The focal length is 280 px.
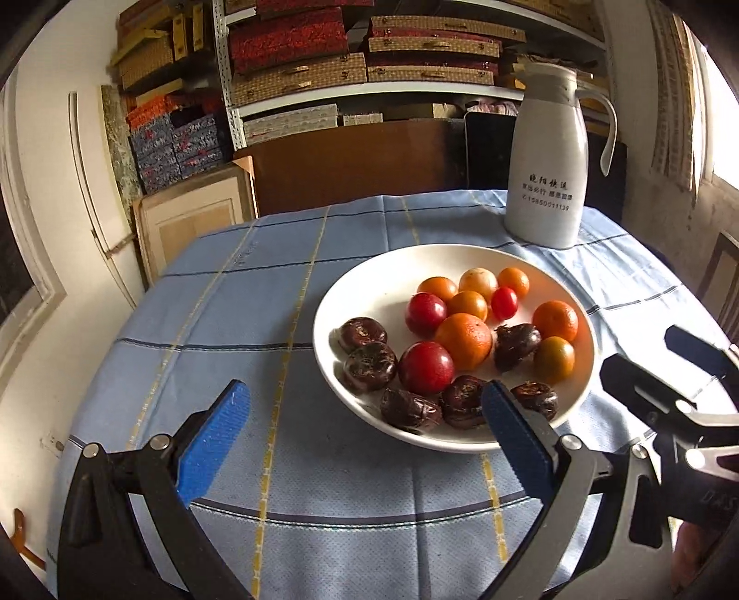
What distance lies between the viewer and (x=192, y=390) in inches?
9.32

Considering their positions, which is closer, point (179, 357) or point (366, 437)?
point (366, 437)

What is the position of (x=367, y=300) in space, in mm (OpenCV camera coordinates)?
(2, -3, 297)

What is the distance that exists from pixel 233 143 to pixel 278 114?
0.224 m

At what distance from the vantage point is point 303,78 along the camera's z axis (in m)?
0.810

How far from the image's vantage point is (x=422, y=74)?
0.826 metres

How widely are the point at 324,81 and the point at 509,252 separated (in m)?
0.967

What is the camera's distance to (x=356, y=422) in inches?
8.07

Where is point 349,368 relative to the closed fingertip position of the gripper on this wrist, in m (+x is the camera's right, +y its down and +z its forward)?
(-0.011, 0.011, 0.068)

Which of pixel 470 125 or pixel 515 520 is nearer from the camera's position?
pixel 515 520

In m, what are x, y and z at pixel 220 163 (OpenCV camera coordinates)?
(-0.650, -0.630, 1.043)

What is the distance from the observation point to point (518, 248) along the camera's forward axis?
1.231 feet

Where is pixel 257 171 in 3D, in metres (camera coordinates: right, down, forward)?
(-0.444, -0.546, 1.024)

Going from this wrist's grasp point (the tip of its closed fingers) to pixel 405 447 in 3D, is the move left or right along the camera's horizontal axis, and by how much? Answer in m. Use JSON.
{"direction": "right", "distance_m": 0.029}

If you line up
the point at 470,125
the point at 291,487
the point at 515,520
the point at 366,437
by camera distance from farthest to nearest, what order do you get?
the point at 470,125, the point at 366,437, the point at 291,487, the point at 515,520

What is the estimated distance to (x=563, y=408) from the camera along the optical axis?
0.150 m

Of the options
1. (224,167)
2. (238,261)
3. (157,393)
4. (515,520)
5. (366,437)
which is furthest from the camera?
(224,167)

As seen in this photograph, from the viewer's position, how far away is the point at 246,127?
37.27 inches

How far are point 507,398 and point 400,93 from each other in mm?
1278

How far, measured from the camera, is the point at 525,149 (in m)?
0.331

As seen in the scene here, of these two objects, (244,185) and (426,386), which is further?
(244,185)

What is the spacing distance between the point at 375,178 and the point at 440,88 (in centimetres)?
48.9

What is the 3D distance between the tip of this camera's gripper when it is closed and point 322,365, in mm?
78

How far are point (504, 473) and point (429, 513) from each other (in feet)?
0.193

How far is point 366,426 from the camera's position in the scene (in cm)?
20.2

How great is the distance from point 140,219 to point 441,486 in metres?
1.478

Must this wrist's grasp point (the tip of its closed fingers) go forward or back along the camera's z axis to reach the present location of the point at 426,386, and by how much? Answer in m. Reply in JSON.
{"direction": "forward", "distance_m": 0.056}
